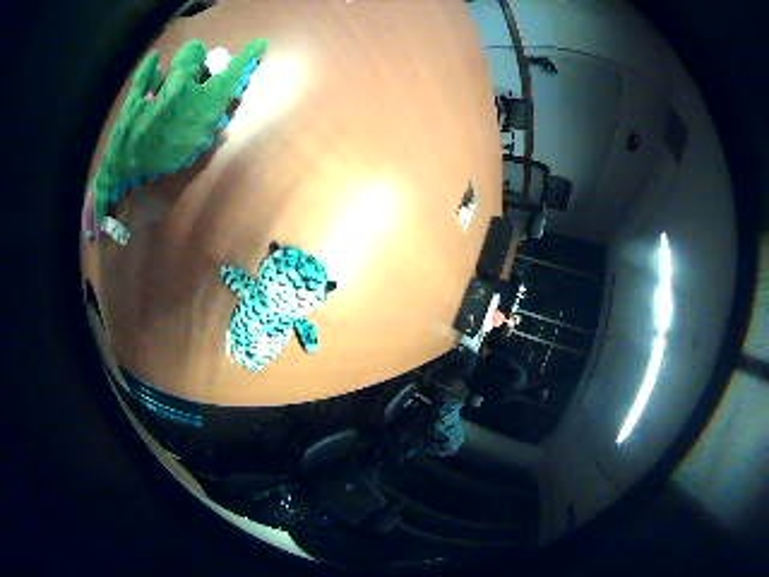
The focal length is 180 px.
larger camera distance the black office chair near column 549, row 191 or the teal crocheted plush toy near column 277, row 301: The black office chair
